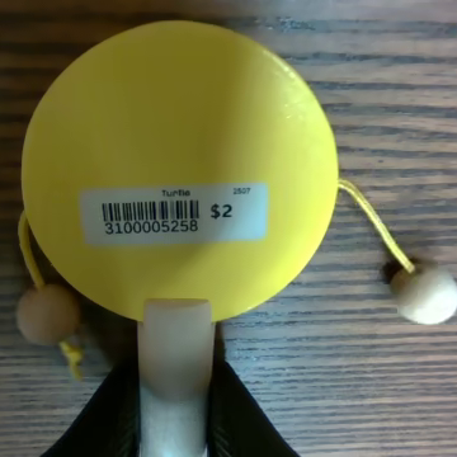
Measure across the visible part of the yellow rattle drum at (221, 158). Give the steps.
Real size ≈ 4.8 cm
Edges: (207, 24), (239, 313)
Size in pixels = √((239 − 207)² + (313 − 24)²) = 291 px
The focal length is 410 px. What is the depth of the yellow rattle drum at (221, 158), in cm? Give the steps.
Depth = focal length × real size / size in pixels = 410 × 4.8 / 291 = 6.8 cm
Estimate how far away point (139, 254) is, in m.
0.07
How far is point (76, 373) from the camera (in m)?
0.10
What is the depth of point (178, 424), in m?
0.08
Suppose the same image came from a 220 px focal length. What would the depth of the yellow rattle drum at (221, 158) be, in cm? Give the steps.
Depth = focal length × real size / size in pixels = 220 × 4.8 / 291 = 3.6 cm
